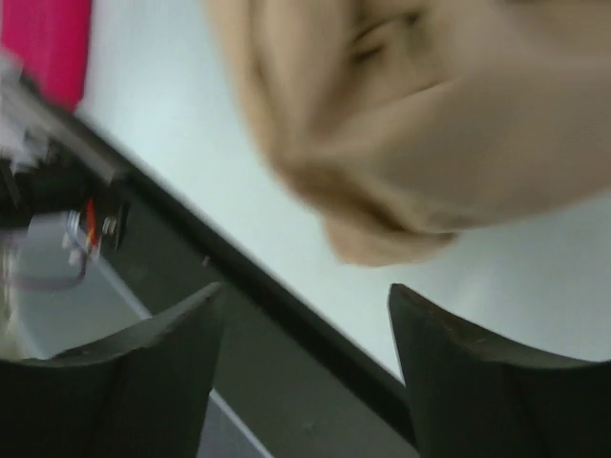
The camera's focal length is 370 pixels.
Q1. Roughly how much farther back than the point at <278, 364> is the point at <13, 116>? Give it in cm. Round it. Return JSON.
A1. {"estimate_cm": 23}

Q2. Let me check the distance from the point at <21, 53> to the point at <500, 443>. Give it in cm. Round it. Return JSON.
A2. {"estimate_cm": 62}

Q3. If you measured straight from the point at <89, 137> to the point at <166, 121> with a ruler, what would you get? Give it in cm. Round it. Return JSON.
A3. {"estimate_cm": 16}

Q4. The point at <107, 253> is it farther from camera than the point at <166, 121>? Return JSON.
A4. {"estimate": true}

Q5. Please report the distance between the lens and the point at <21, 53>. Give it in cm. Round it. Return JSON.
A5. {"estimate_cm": 46}

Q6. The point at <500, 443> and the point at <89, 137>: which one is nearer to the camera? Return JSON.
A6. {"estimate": "point at <500, 443>"}

